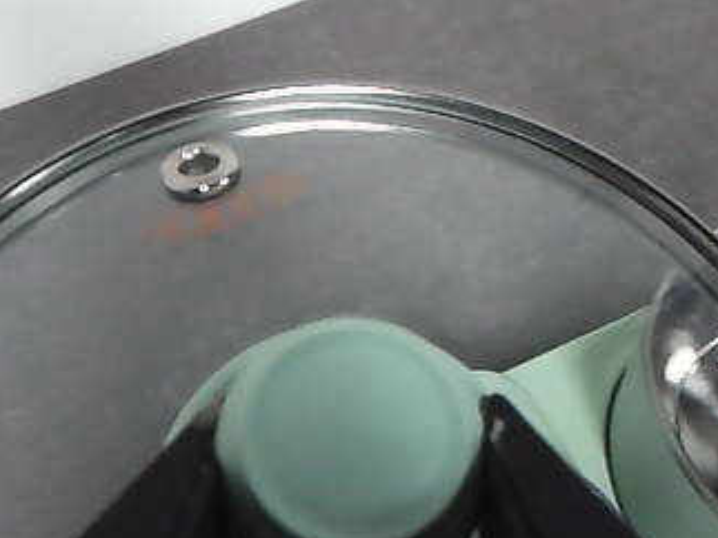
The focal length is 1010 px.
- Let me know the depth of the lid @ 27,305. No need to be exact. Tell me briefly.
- Maybe 6 in.
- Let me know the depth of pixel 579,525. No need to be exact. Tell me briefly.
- Maybe 4 in.
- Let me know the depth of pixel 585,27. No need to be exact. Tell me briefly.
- Maybe 26 in.
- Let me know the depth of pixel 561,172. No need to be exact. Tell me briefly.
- Maybe 7 in.
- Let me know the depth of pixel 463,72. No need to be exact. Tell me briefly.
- Maybe 25 in.
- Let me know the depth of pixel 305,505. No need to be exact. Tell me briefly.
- Maybe 4 in.
